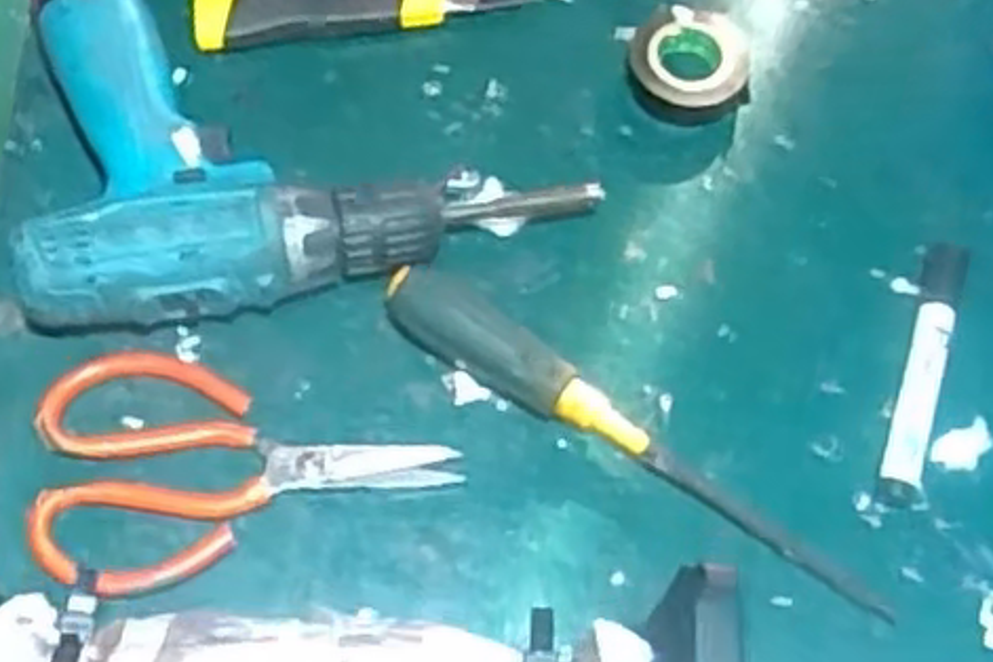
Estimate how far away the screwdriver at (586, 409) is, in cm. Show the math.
Opposite edges: (391, 279), (890, 614)
True size across the line of sight ≈ 26.0 cm
Apparent size = √((890 - 391)² + (614 - 279)²) = 601 px
Focal length ≈ 1340 px
Depth = focal length × true size / apparent size = 1340 × 26.0 / 601 = 58.0 cm
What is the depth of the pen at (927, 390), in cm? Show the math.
Opposite edges: (949, 244), (894, 504)
True size across the line of sight ≈ 12.0 cm
Apparent size = √((949 - 894)² + (504 - 244)²) = 266 px
Depth = focal length × true size / apparent size = 1340 × 12.0 / 266 = 60.5 cm
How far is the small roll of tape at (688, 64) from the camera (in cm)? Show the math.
Opposite edges: (625, 64), (751, 64)
True size across the line of sight ≈ 6.3 cm
Apparent size = 751 - 625 = 126 px
Depth = focal length × true size / apparent size = 1340 × 6.3 / 126 = 67.0 cm
